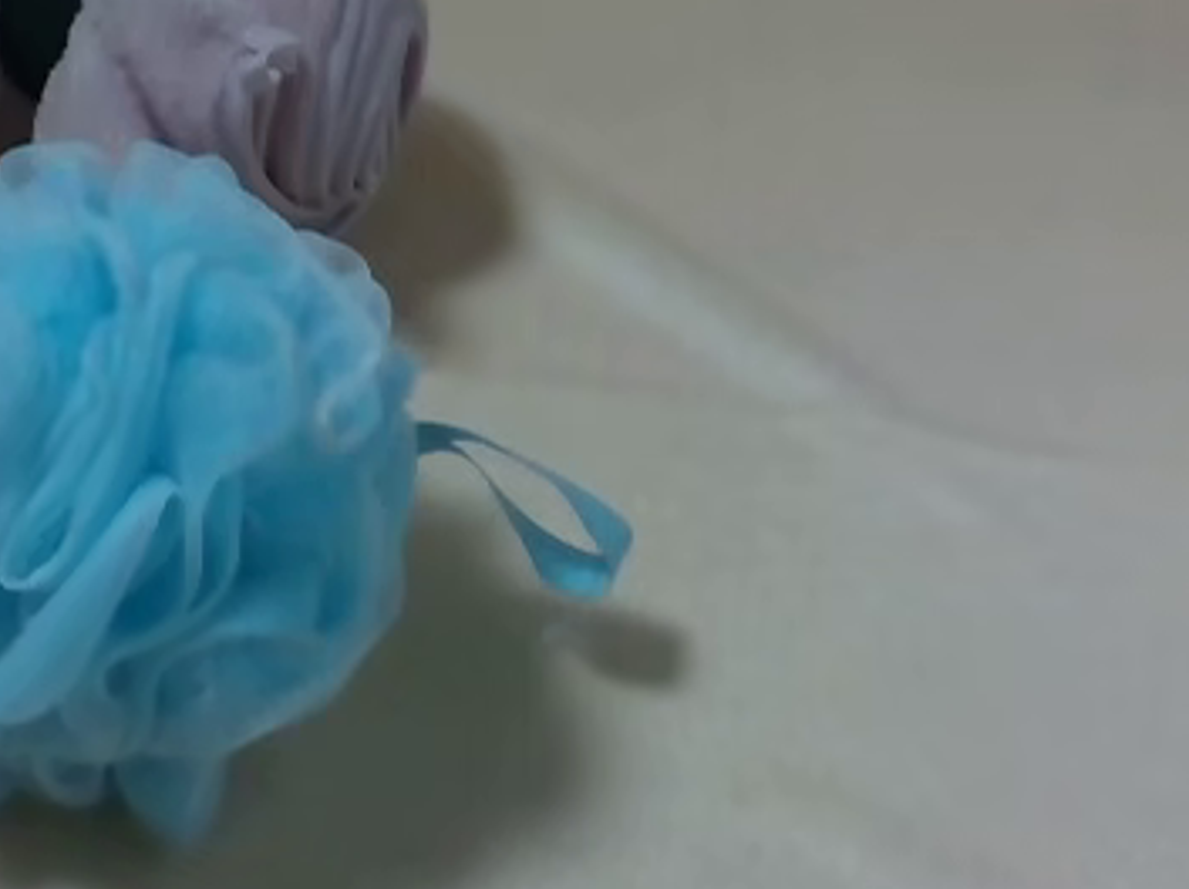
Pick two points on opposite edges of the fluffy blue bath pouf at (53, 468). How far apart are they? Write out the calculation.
True size: about 12.9 cm
Opposite edges: (18, 788), (90, 149)
Size in the image = sqrt((90 - 18)^2 + (788 - 149)^2) = 643 px
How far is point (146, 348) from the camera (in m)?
0.364
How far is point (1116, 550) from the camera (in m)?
0.509
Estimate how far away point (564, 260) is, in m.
0.555
